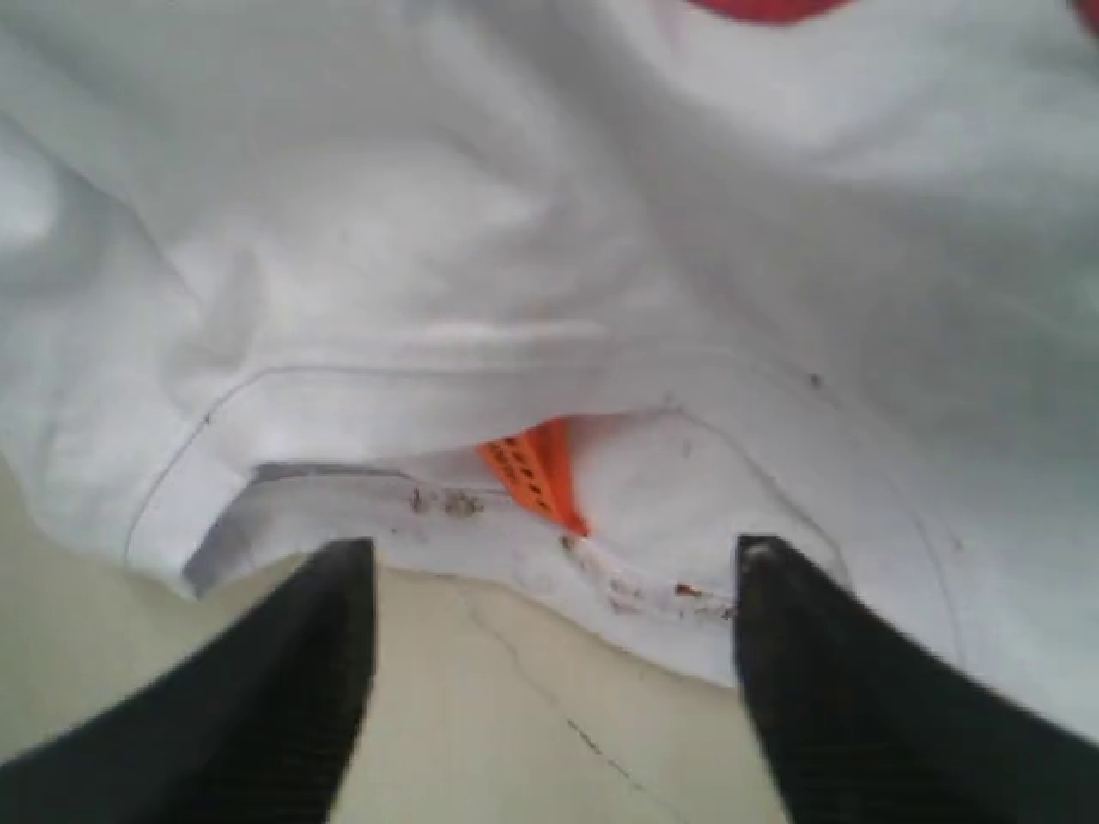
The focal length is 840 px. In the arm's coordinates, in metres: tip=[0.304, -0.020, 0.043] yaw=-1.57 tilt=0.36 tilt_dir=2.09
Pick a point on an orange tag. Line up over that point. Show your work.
Orange tag: at (533, 464)
Spot straight below the gripper: (635, 414)
Error right in the image ≈ -0.018 m
Error up in the image ≈ -0.010 m
Image right, in the arm's axes = (cos(yaw), sin(yaw)) = (cos(-1.57), sin(-1.57)) = (0.001, -1.000)
Image up, in the arm's axes = (-sin(yaw), cos(yaw)) = (1.000, 0.001)
Move = error right × image right + error up × image up = -0.018 × (0.001, -1.000) + (-0.010) × (1.000, 0.001) = (-0.010, 0.018) m
Target = tip + move = (0.304, -0.020) + (-0.010, 0.018) = (0.294, -0.002) m
Length of the move = √((-0.010)² + 0.018²) = 0.021 m
Already lined up (within 0.02 m)? 0.021 ≥ 0.02, so no
